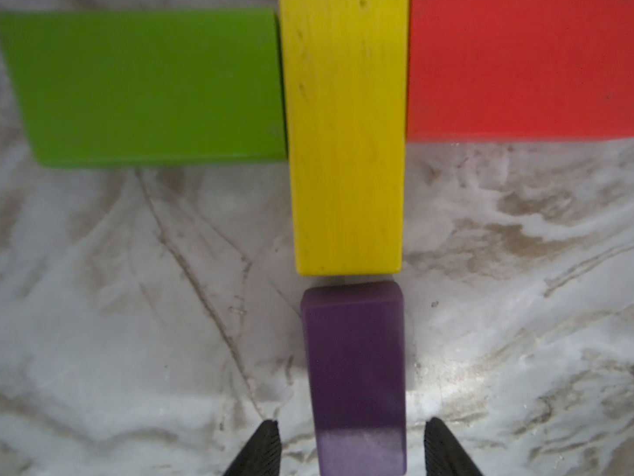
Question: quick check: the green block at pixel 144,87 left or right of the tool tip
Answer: left

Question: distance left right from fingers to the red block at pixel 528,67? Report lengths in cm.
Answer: right 4.0 centimetres

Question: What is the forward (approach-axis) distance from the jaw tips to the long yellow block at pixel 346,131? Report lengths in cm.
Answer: approximately 1.4 centimetres

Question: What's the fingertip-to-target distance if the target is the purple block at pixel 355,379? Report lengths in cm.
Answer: approximately 2.0 centimetres

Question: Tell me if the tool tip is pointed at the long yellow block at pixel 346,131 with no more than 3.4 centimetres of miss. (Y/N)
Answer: N

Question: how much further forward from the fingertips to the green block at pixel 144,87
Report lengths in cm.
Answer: approximately 1.5 centimetres

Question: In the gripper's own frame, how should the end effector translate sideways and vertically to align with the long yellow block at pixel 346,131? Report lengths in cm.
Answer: left 0.2 centimetres and up 8.3 centimetres

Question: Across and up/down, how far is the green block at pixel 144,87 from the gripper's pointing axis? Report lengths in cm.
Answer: left 4.8 centimetres and up 9.2 centimetres

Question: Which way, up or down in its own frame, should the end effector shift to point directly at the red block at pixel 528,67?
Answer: up

